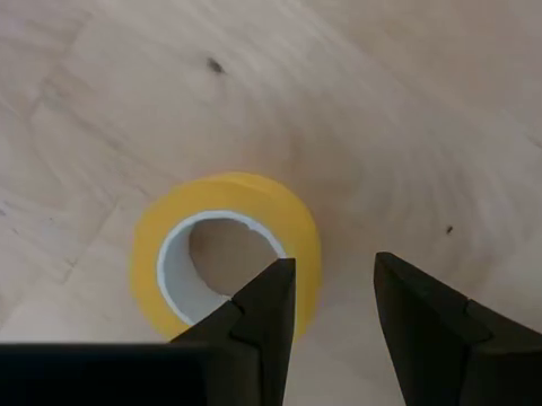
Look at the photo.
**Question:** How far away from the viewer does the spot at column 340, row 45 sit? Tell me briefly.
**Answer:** About 4.9 inches.

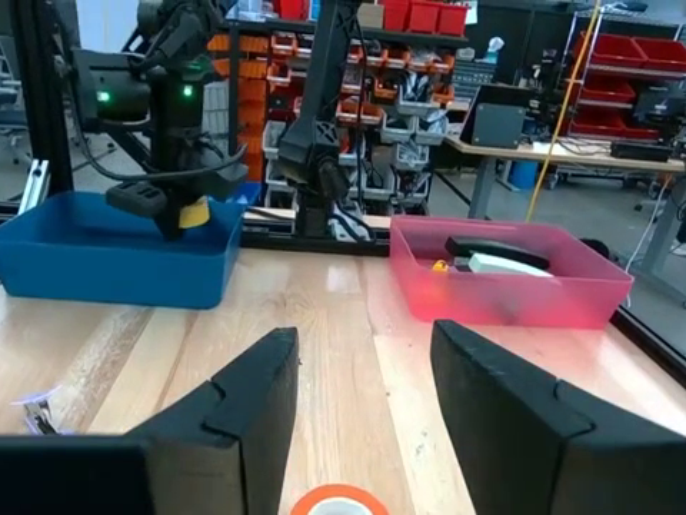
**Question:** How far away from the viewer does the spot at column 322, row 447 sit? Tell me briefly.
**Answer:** About 13.7 inches.

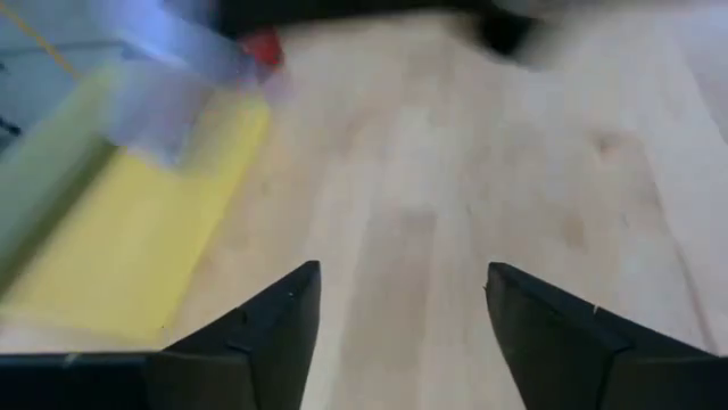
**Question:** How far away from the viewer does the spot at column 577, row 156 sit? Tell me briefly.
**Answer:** About 10.4 inches.

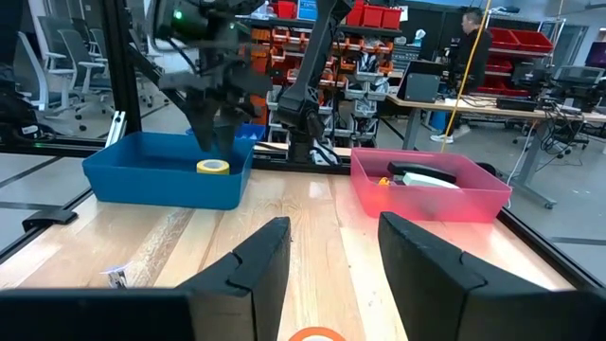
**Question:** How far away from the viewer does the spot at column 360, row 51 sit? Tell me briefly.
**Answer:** About 81.1 inches.

